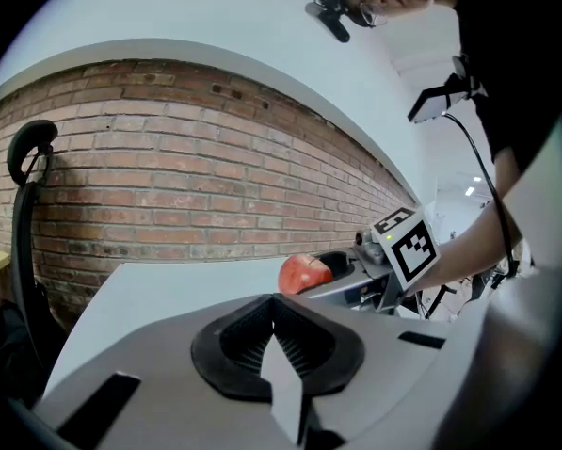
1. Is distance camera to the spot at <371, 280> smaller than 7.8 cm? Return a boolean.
False
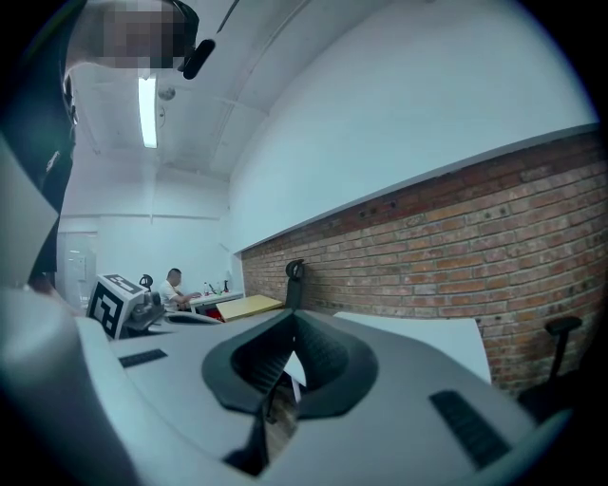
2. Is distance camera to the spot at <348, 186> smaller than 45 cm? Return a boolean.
False
